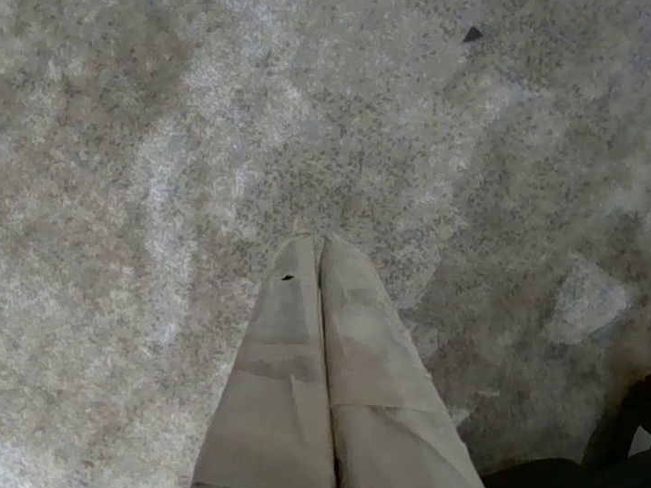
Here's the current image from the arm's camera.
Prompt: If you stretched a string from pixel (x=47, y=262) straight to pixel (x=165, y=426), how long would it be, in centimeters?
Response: About 17.6 cm, straight-line.

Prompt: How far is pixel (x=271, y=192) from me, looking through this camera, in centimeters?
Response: Approximately 47.7 cm.

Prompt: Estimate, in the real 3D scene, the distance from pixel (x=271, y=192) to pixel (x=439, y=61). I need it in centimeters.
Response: Approximately 16.2 cm.

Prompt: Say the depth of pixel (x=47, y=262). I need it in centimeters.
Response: The depth is 47.1 cm.

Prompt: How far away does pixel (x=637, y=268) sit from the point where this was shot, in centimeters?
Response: Its depth is about 51.4 cm.

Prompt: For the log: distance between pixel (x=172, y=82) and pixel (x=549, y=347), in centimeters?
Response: Just about 38.1 cm.

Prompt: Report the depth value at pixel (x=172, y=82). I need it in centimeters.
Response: Roughly 45.6 cm from the viewpoint.

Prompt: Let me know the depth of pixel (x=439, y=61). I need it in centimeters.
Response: About 47.1 cm from the camera.

